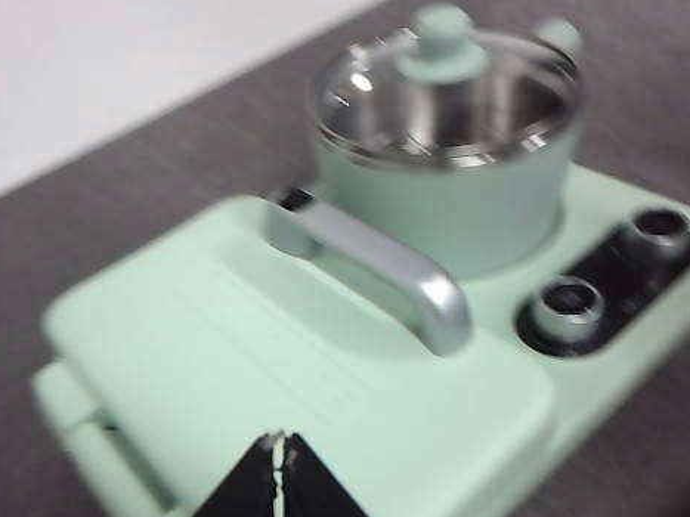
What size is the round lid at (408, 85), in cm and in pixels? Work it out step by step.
Actual size ≈ 15.4 cm
Edges: (312, 85), (578, 85)
Size in pixels = 578 − 312 = 266 px
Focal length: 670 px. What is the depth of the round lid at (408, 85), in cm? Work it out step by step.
Distance from the camera = focal length × actual size ÷ size in pixels = 670 × 15.4 ÷ 266 = 38.8 cm
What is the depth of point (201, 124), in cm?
71.8
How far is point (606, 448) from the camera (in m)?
0.37
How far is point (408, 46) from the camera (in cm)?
40.4
